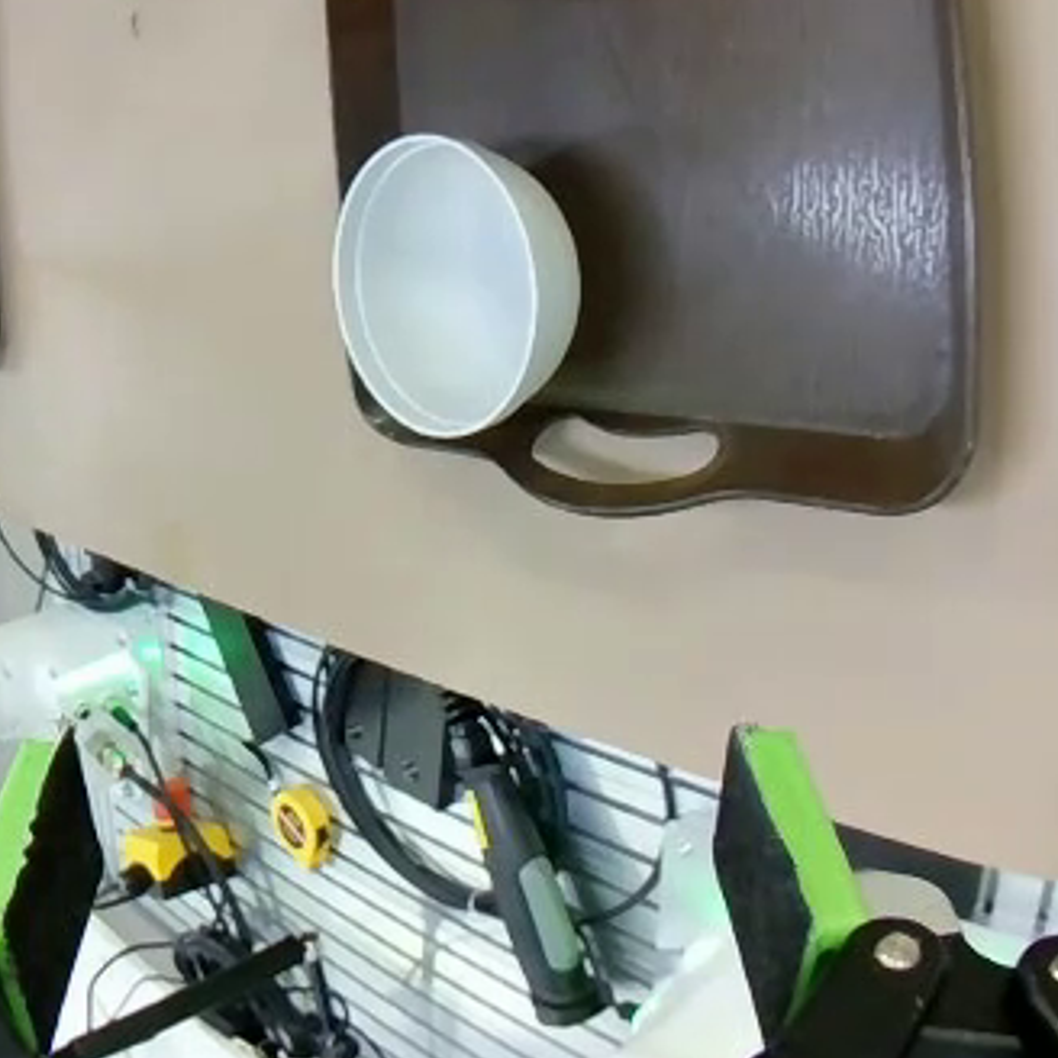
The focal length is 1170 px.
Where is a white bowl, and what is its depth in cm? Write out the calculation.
Position in the image: (453, 246)
Endpoints: (456, 140), (456, 437)
Size in the image = 437 - 140 = 297 px
Actual size: about 11.2 cm
Distance = focal length * actual size / size in the image = 1170 * 11.2 / 297 = 44.1 cm
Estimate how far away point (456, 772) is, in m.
0.768
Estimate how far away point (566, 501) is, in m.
0.419
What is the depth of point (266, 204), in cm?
59.9
